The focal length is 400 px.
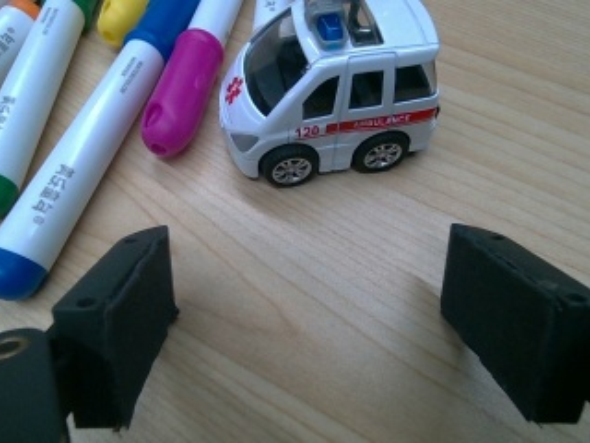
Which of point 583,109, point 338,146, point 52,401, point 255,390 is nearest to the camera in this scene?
point 52,401

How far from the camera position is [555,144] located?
13.8 cm

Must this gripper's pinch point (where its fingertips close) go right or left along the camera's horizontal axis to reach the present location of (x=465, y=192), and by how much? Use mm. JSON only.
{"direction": "right", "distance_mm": 49}

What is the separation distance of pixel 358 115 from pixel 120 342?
8.0 cm

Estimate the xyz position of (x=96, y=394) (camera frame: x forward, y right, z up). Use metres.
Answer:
(0.060, -0.031, -0.027)

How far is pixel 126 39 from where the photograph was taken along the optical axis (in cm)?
13.3

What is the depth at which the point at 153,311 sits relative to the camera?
0.076 m

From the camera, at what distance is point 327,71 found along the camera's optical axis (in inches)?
3.84

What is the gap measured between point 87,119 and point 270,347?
0.275 ft

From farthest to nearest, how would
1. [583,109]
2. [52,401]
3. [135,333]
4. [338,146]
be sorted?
[583,109] > [338,146] > [135,333] > [52,401]

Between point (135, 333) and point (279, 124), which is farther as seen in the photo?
point (279, 124)

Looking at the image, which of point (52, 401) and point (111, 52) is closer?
point (52, 401)

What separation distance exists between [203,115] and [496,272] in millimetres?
104

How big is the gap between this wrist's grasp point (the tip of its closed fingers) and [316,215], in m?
0.011

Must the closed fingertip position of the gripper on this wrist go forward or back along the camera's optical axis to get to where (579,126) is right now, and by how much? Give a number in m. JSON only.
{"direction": "forward", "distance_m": 0.030}

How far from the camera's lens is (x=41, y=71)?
0.413ft

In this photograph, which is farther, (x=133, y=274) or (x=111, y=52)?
(x=111, y=52)

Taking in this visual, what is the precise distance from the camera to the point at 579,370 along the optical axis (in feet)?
0.207

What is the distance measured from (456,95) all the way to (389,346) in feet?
0.315

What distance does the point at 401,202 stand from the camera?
0.405 feet

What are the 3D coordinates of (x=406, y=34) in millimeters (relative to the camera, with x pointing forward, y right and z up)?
(101, 28, 46)

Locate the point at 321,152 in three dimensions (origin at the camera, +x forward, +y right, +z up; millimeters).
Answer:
(117, 8, 20)

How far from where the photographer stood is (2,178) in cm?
10.6

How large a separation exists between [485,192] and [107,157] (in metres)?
0.116

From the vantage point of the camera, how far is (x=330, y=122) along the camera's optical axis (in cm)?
10.9

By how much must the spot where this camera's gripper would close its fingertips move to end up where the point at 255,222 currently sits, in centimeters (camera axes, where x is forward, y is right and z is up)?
(0.5, -1.5, 0.6)

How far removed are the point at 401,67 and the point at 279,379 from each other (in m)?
0.082
